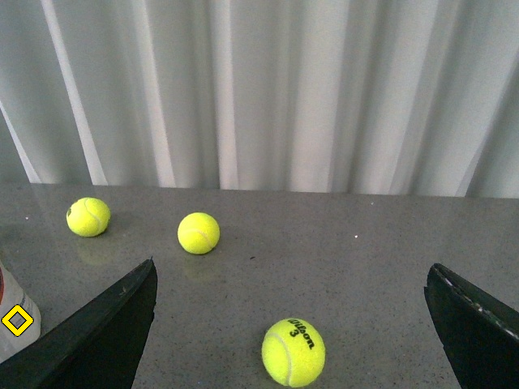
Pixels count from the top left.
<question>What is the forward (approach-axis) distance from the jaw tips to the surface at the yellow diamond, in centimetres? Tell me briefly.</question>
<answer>Approximately 15.4 cm.</answer>
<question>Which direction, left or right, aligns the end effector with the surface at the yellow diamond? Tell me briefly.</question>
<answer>Left, no doubt.</answer>
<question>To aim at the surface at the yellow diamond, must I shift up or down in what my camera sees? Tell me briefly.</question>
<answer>Head down to aim at the surface at the yellow diamond.</answer>
